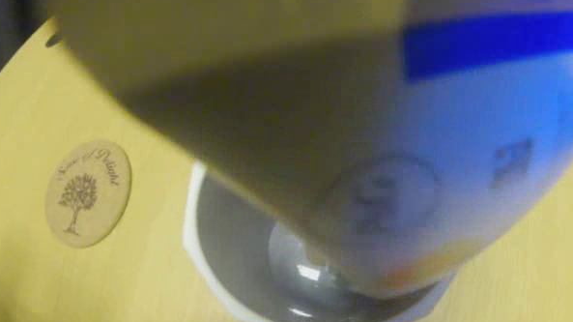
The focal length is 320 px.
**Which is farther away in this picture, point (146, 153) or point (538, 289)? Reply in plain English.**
Probably point (146, 153).

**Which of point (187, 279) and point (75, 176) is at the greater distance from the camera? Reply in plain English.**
I think point (75, 176).

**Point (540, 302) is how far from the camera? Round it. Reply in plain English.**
12 centimeters, roughly.

